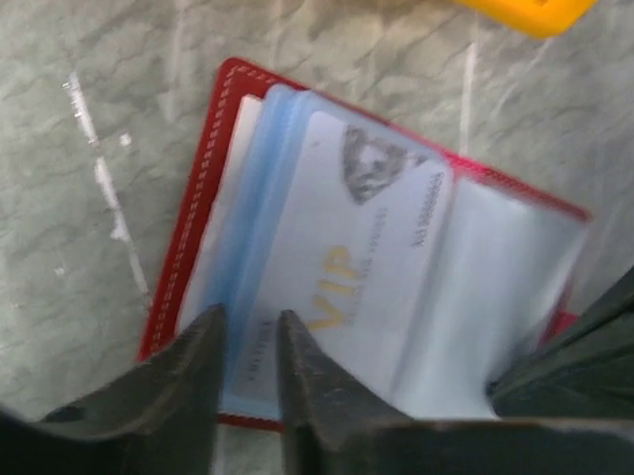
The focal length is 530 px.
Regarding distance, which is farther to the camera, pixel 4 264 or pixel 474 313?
pixel 474 313

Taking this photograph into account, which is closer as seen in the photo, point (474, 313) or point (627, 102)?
point (474, 313)

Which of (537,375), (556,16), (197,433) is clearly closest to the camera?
(197,433)

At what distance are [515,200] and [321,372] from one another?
0.435ft

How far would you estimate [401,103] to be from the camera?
18.3 centimetres

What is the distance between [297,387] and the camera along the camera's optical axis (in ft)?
0.297

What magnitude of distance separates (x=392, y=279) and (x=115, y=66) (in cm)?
10.2

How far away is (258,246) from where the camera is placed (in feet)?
0.491

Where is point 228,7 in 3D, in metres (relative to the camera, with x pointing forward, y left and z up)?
(0.152, 0.025, 0.066)

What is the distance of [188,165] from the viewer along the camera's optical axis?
0.489ft

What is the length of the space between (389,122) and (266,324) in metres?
0.079

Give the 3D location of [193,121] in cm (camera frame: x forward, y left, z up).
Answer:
(14.9, 3.5, 3.3)

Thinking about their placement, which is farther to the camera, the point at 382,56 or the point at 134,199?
the point at 382,56

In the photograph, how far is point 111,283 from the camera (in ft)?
0.462

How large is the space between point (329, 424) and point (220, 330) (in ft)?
0.214

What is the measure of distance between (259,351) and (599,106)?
17.7cm

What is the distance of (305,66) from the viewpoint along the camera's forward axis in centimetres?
16.5

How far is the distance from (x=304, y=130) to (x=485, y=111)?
83 millimetres

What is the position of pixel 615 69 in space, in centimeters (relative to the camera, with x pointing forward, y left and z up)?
(23.4, -12.4, 7.0)

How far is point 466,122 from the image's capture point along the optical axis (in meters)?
0.197

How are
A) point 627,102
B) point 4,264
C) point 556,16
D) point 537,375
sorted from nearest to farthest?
point 4,264 < point 556,16 < point 537,375 < point 627,102

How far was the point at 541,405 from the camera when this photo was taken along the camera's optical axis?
0.190 m

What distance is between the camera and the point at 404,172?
16.9 centimetres
